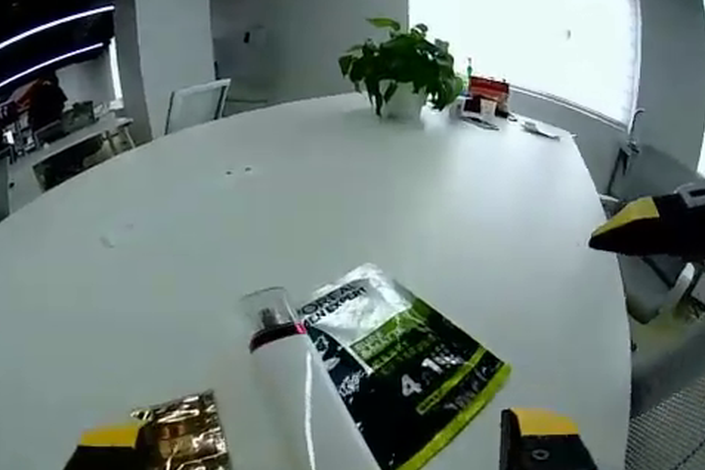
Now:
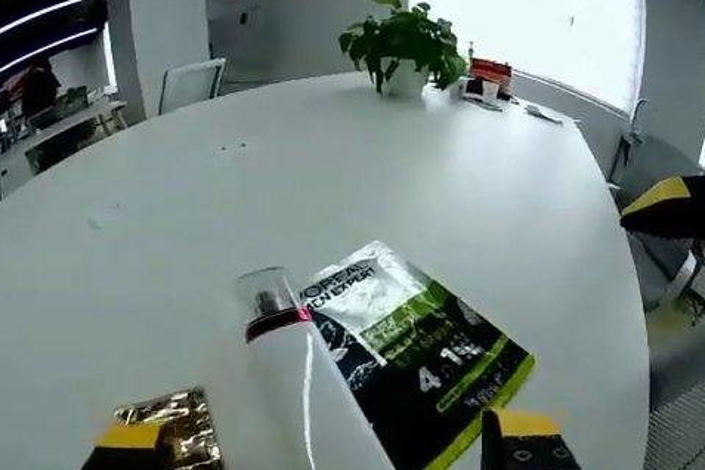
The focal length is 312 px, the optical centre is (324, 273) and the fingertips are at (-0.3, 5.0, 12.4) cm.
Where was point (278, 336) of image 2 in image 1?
[278, 347]
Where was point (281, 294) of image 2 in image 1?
[281, 311]
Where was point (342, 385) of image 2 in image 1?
[331, 390]
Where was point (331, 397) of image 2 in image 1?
[322, 400]
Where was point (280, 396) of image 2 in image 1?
[278, 399]
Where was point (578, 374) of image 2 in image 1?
[556, 382]
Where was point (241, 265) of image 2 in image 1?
[244, 284]
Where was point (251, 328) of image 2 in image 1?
[254, 340]
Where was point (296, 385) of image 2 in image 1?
[294, 389]
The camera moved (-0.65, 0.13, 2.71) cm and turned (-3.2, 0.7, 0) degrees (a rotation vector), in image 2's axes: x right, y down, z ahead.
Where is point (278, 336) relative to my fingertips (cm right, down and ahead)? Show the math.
Match in image 1: (278, 347)
Lens distortion: small
With the camera's turn undone = (278, 347) rotated by (3.2, -0.7, 0) degrees = (275, 329)
Parallax in y = 329 − 336 = -7 px, too small to triangulate
Depth by eye ≈ 15.0 cm
Right of the camera = (x − centre x) × depth ÷ focal length = (278 − 324) × 15.0 ÷ 312 = -2.2 cm
Down from the camera = (y − centre y) × depth ÷ focal length = (336 − 273) × 15.0 ÷ 312 = 3.0 cm
Offset = (right, down, depth) − fingertips = (-2.2, 3.0, 15.0) − (-0.3, 5.0, 12.4) = (-1.9, -2.0, 2.6) cm
If I closed now, would that point be between the fingertips? no
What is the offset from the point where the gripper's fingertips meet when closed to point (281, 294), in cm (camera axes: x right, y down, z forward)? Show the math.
Match in image 1: (281, 311)
Lens distortion: small
With the camera's turn undone = (281, 311) rotated by (3.2, -0.7, 0) degrees = (277, 293)
Parallax in x = 277 − 281 = -4 px, too small to triangulate
Depth by eye ≈ 17.4 cm
Right of the camera = (x − centre x) × depth ÷ focal length = (281 − 324) × 17.4 ÷ 312 = -2.4 cm
Down from the camera = (y − centre y) × depth ÷ focal length = (294 − 273) × 17.4 ÷ 312 = 1.2 cm
Offset = (right, down, depth) − fingertips = (-2.4, 1.2, 17.4) − (-0.3, 5.0, 12.4) = (-2.1, -3.8, 5.0) cm
If I closed now, would that point be between the fingertips? no
